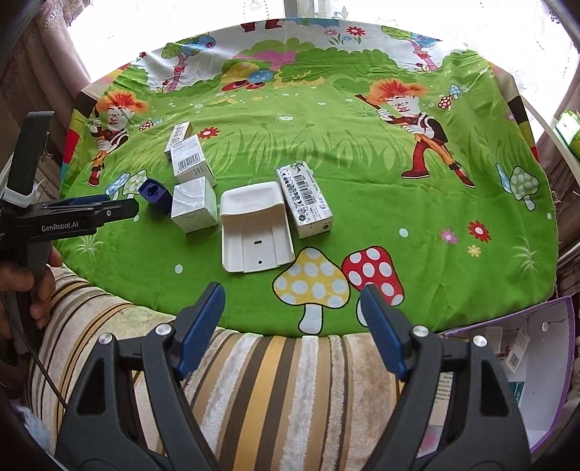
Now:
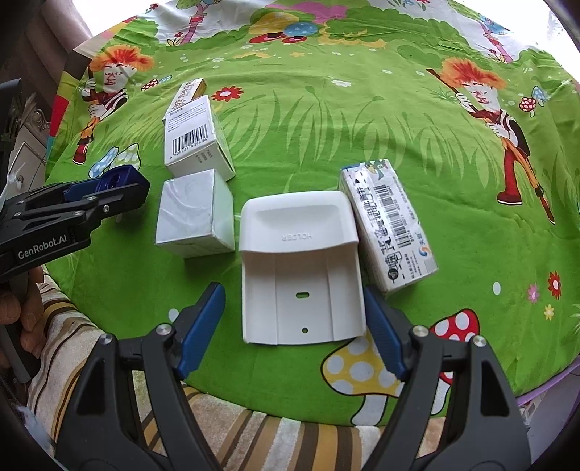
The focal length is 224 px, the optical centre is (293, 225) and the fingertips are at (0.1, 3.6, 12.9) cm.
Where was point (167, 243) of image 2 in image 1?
[179, 216]
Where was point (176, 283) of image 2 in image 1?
[180, 248]
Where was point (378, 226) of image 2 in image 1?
[294, 195]
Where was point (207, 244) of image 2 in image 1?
[202, 217]
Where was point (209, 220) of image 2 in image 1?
[203, 201]
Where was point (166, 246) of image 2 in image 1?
[177, 219]
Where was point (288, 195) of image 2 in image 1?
[246, 187]
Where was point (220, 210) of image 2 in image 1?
[209, 199]
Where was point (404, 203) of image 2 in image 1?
[312, 183]
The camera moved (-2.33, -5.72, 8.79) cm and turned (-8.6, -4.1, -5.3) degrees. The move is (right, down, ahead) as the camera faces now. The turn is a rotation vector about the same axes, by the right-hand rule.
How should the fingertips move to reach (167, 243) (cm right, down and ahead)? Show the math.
Match in image 1: (179, 216)
Lens distortion: large, but it mostly cancels out here
Corrected for the turn = (179, 216) rotated by (8.6, 4.1, 5.3) degrees = (199, 173)
Disparity in y = 173 - 243 = -70 px
Pixels from centre = 173 - 225 = -52 px
Depth = (focal length * move down - pixels from centre * move ahead) / disparity = (224 * (-5.72) - (-52) * 8.79) / (-70) = (-1281.28 - (-457.08)) / (-70) = -824.2 / (-70) = 11.8 cm
Right of the camera ≈ -7.5 cm
Down from the camera ≈ 1.1 cm
Offset = (right, down, depth) - fingertips = (-7.5, 1.1, 11.8) - (0.1, 3.6, 12.9) = (-7.6, -2.5, -1.1) cm
Is that point where the fingertips would close? no
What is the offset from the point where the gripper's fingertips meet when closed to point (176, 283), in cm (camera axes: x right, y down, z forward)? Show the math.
Match in image 1: (180, 248)
Lens distortion: too large to triangulate
Depth by eye ≈ 13.3 cm
Right of the camera ≈ -7.9 cm
Down from the camera ≈ 3.9 cm
Offset = (right, down, depth) - fingertips = (-7.9, 3.9, 13.3) - (0.1, 3.6, 12.9) = (-8.0, 0.3, 0.4) cm
Is that point where the fingertips would close? no
